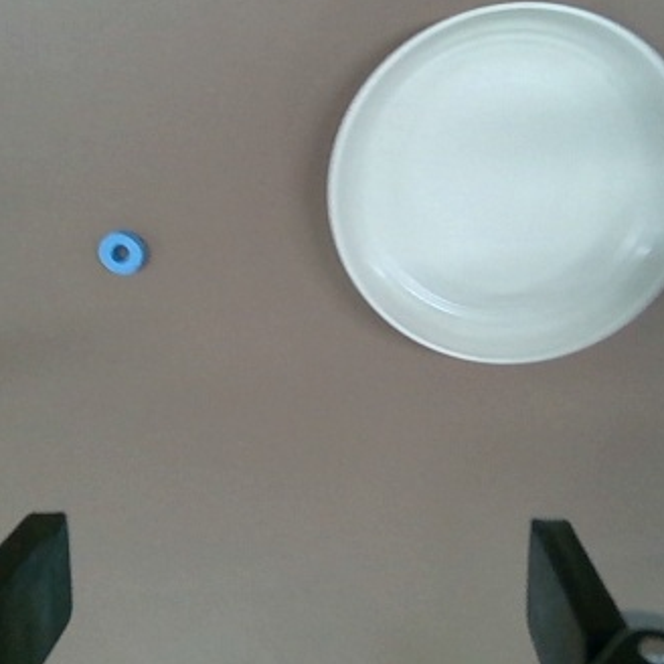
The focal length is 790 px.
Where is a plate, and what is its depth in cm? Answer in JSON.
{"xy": [517, 160], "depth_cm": 43.1}
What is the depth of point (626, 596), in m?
0.533
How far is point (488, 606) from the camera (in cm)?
53.8
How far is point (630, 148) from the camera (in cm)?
42.5
